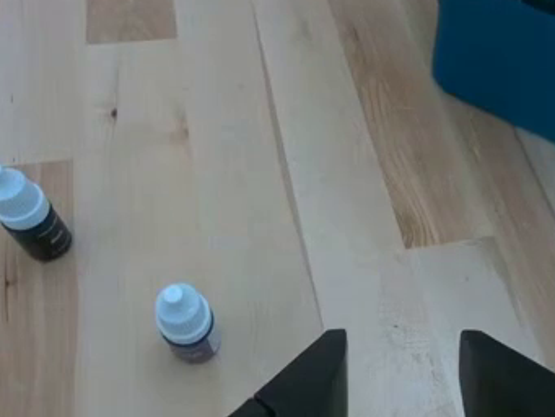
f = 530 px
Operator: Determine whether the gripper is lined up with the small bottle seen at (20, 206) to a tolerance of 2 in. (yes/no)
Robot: no
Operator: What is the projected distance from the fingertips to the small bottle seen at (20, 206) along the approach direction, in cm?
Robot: 8.5
